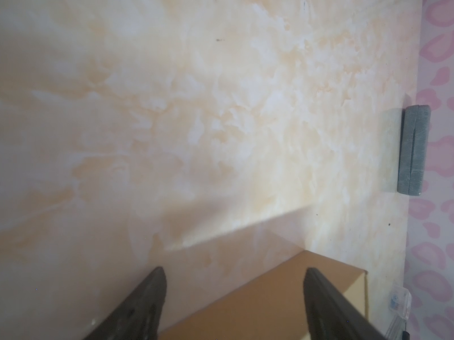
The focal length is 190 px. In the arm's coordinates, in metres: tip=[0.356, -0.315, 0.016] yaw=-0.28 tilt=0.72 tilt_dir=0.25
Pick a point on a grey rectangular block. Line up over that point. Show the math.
Grey rectangular block: at (413, 147)
Spot straight below the gripper: (204, 255)
Offset right in the picture ~ 0.440 m
Offset up in the picture ~ 0.055 m
Picture right, in the arm's axes = (cos(yaw), sin(yaw)) = (cos(-0.28), sin(-0.28)) = (0.961, -0.276)
Picture up, in the arm's axes = (-sin(yaw), cos(yaw)) = (0.276, 0.961)
Move = offset right * picture right + offset up * picture up = 0.440 * (0.961, -0.276) + 0.055 * (0.276, 0.961) = (0.438, -0.069) m
Target = tip + move = (0.356, -0.315) + (0.438, -0.069) = (0.794, -0.384) m
Length of the move = sqrt(0.438**2 + (-0.069)**2) = 0.443 m
Lined up before moving (within 0.02 m)? 0.443 >= 0.02, so no
